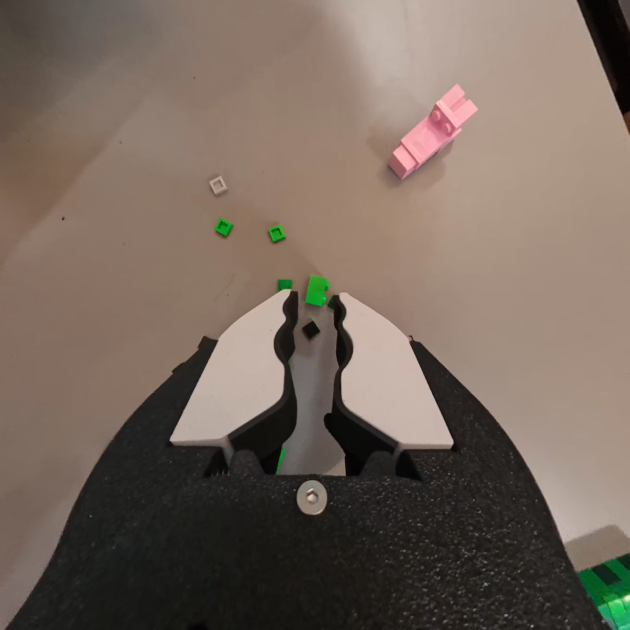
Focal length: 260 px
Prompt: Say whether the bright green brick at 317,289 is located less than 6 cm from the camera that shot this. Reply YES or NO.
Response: NO

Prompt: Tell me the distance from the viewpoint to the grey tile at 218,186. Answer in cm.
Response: 15.6 cm

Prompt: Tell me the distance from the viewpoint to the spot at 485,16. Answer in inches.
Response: 5.9 in

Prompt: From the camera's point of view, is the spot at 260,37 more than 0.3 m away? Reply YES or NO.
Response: NO

